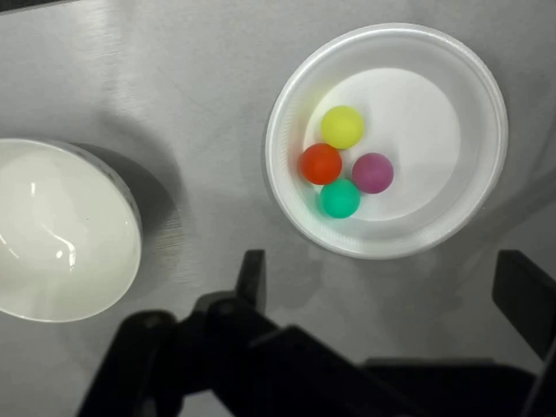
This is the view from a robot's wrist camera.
[request] Point to a yellow ball, then give the depth in centimeters.
[reply] [341, 127], 38.1 cm
[request] i need the depth for the white bowl seen at [33, 225]
Report lengths in centimeters. Just the number.
[reply] 43.9
[request] Find a green ball. Give the pixel, then the depth in centimeters.
[reply] [339, 198], 39.1 cm
[request] At which pixel can you see the purple ball, and how far away, in centimeters?
[reply] [373, 174], 38.3 cm
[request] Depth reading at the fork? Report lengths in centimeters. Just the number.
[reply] not in view
